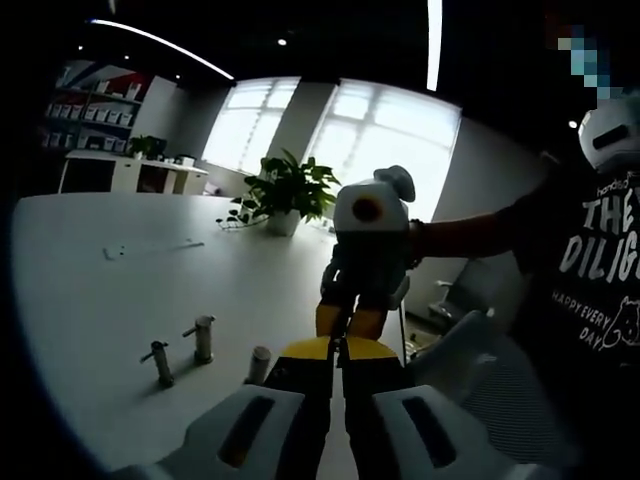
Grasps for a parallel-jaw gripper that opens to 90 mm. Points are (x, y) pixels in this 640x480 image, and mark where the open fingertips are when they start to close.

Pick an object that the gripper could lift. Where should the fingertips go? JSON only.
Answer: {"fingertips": [[173, 348], [225, 331]]}

